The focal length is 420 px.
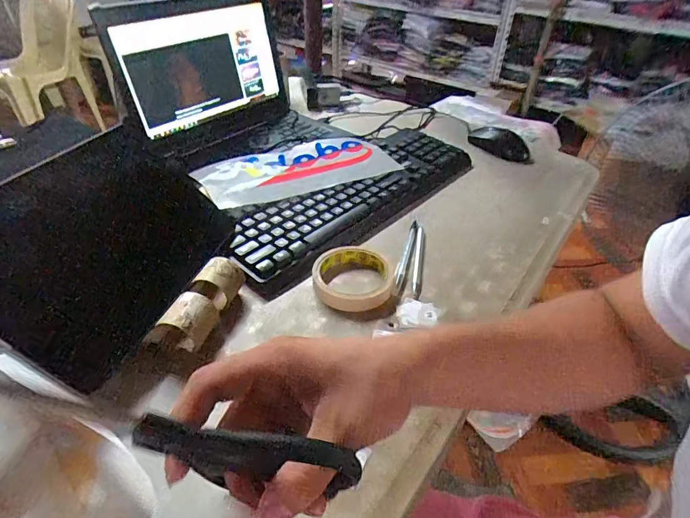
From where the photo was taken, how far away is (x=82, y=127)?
2018 mm

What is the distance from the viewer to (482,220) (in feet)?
1.973

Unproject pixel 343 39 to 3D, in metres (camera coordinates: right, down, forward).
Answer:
(-0.009, -1.262, 2.439)

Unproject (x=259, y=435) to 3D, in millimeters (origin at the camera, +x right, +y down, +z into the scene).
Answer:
(-36, 74, 177)

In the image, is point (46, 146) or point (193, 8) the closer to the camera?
point (193, 8)

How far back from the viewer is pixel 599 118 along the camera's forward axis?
2300 mm

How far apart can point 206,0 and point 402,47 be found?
2383 millimetres

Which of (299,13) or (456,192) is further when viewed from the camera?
(299,13)

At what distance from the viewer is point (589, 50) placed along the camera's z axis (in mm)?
2231

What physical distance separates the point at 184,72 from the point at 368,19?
6.199ft

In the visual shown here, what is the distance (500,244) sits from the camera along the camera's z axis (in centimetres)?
56.1

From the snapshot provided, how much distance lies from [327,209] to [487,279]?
220 mm

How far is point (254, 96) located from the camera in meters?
0.750

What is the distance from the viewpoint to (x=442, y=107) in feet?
4.101

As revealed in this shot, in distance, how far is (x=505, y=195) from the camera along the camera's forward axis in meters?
0.665

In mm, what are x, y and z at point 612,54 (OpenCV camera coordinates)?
(1453, -1109, 2308)

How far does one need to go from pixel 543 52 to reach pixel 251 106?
2.200m

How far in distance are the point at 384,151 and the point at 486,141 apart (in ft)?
0.684

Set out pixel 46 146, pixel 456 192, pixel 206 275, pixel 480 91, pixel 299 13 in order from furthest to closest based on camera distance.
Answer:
pixel 480 91, pixel 299 13, pixel 46 146, pixel 456 192, pixel 206 275

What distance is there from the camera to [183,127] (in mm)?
666

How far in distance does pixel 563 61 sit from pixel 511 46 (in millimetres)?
374

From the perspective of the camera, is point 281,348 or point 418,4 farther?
point 418,4

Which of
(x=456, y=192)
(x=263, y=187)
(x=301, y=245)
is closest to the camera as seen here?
(x=301, y=245)
